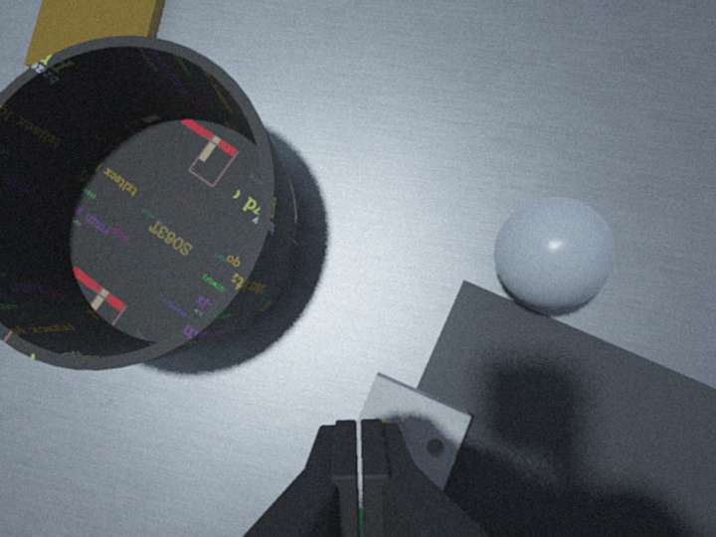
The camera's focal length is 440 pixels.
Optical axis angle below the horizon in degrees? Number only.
80

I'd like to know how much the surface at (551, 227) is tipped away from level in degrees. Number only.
23

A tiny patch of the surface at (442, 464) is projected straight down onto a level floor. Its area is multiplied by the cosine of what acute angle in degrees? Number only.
0

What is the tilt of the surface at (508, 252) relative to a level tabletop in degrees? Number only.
62

